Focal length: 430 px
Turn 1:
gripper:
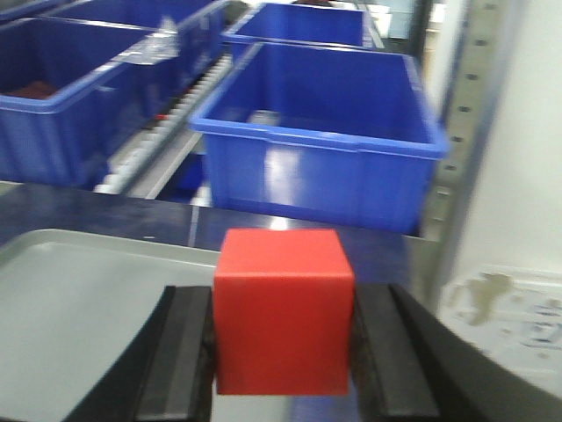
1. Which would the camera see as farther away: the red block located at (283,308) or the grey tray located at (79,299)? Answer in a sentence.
I'd go with the grey tray.
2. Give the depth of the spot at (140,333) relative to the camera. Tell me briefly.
Roughly 9.8 cm from the viewpoint.
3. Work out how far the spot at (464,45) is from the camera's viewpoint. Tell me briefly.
Close to 67.9 cm.
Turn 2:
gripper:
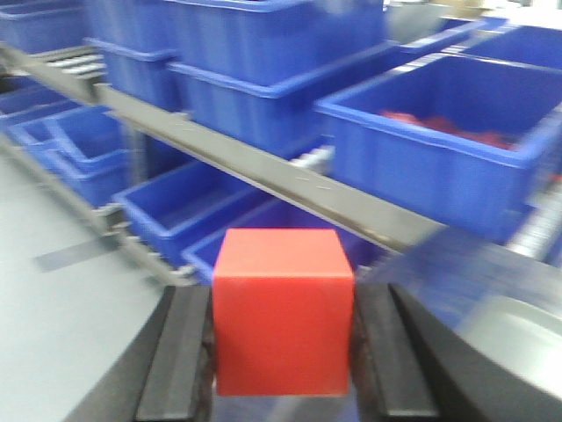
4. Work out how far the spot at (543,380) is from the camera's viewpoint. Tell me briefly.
Close to 40.4 cm.
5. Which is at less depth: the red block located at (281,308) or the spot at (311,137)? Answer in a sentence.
The red block located at (281,308) sits closer.
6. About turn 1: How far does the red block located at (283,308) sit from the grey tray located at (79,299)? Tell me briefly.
43.6 cm or so.
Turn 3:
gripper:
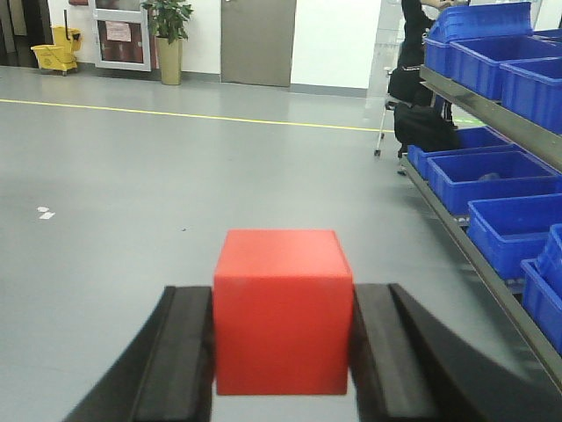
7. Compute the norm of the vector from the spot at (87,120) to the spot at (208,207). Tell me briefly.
Close to 188.8 cm.
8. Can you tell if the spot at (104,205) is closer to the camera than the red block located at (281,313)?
Nope
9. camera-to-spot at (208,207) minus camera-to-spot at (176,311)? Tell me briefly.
About 222.8 cm further away.
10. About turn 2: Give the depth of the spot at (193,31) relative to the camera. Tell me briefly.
96.1 cm from the camera.
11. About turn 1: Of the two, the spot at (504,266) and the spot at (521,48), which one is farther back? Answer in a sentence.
It's the spot at (504,266).
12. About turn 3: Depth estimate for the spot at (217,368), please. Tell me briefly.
Depth: 10.8 cm.
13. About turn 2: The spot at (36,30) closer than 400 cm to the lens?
Yep
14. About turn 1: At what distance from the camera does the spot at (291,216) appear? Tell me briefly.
Estimated at 68.3 cm.
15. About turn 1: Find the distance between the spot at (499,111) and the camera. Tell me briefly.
Depth: 72.4 cm.
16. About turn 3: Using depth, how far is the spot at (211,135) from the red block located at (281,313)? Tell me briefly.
Close to 344.6 cm.
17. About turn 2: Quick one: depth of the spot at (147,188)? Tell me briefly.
Roughly 162.4 cm.
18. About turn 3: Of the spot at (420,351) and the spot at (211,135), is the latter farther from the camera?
Yep
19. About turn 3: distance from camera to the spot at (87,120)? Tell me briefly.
361.1 cm from the camera.
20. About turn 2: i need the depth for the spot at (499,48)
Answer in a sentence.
The camera is 108.3 cm from the spot at (499,48).
